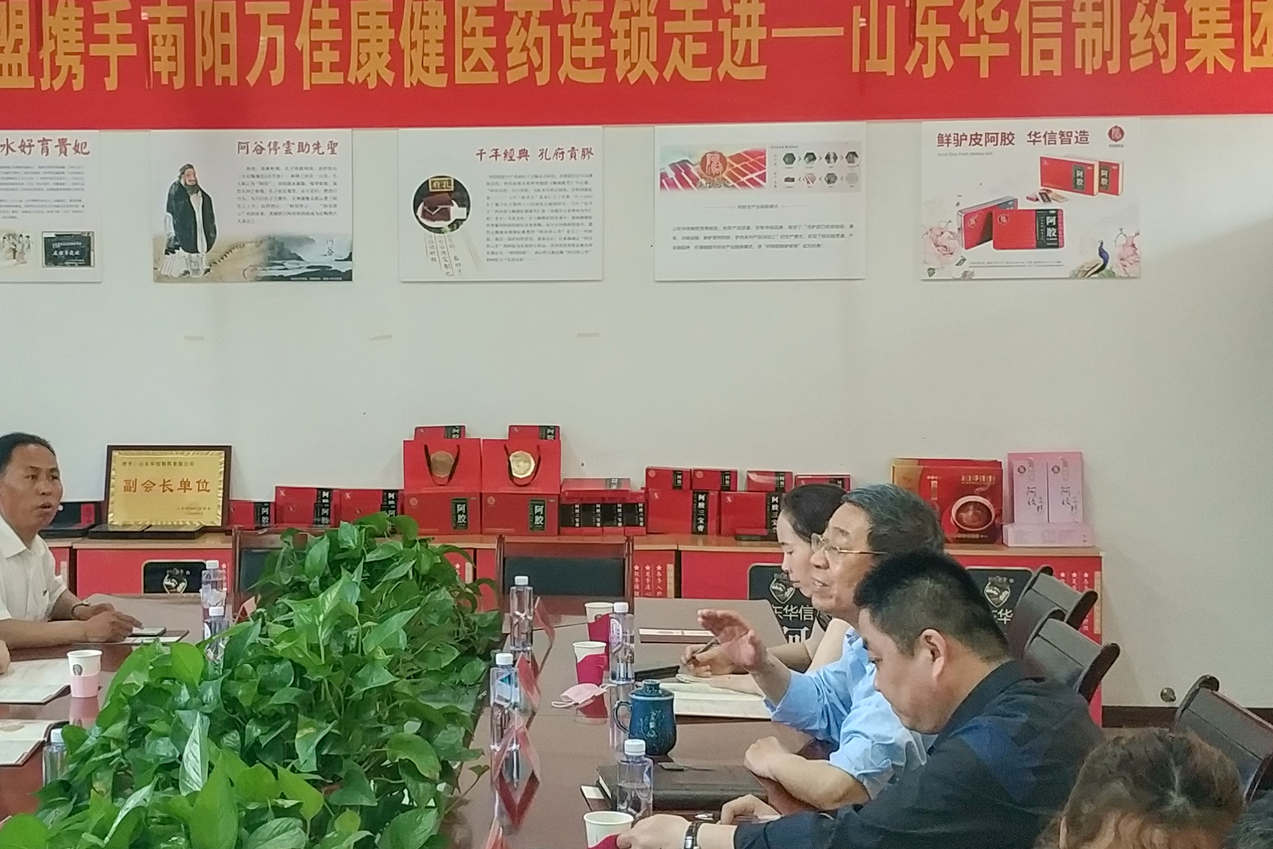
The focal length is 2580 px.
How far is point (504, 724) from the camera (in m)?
5.179
